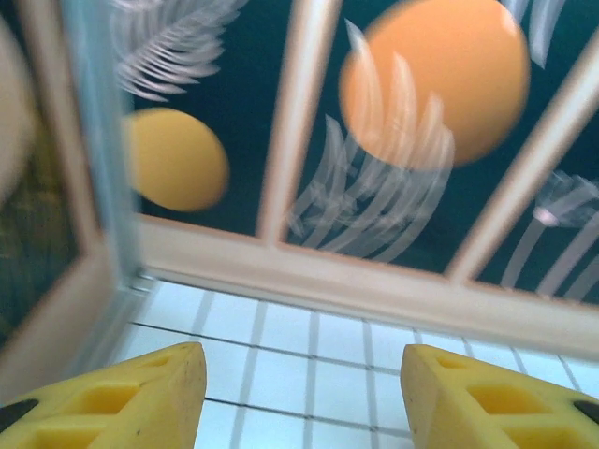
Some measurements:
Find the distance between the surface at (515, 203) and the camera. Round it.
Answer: about 57 cm
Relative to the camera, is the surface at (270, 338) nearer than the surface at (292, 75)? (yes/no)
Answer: no
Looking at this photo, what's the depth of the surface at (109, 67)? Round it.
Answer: about 48 cm
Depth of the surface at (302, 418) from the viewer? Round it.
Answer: about 54 cm
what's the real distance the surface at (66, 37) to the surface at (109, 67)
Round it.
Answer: about 6 cm
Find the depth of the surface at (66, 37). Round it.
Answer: about 42 cm
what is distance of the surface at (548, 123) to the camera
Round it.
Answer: about 49 cm
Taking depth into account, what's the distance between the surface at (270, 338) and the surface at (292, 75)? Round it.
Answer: about 42 cm
